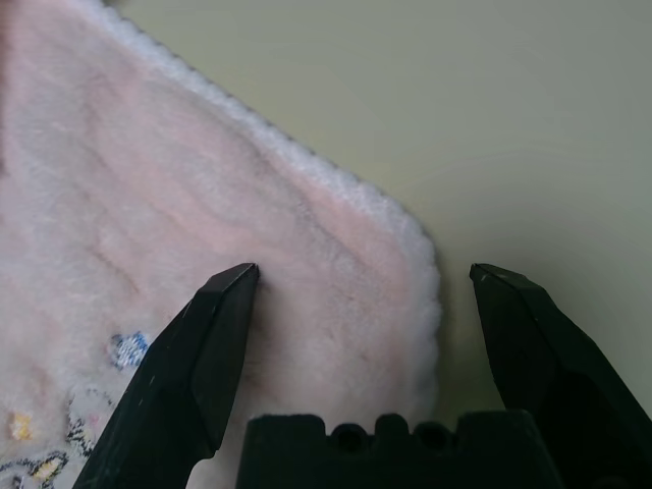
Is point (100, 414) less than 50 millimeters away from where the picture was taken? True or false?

false

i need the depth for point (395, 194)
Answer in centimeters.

12.8 centimeters

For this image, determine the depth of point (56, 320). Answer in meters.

0.117 meters

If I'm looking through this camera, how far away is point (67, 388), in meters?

0.112 meters

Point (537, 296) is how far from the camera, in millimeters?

93 millimeters

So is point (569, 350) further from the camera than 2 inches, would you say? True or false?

true

